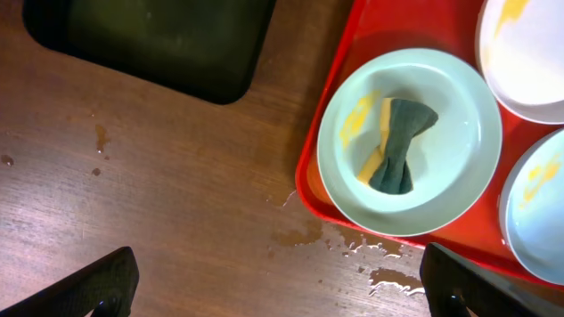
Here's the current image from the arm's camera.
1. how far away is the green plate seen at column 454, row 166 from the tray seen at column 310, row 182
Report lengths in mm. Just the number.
159
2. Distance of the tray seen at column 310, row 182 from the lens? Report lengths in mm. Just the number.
308
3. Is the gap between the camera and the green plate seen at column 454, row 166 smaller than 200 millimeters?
no
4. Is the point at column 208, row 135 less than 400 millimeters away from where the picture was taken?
yes
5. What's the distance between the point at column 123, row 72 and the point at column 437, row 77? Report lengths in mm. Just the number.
311
